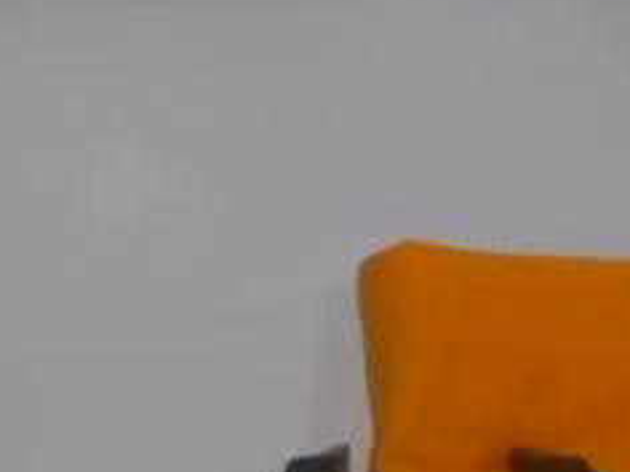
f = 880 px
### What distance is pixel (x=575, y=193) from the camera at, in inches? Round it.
Around 14 inches

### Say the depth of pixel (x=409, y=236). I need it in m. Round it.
Around 0.32 meters

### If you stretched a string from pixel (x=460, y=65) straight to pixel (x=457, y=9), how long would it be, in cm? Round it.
Around 7 centimeters

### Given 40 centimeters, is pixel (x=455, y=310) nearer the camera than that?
Yes

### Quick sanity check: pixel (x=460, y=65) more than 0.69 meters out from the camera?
No

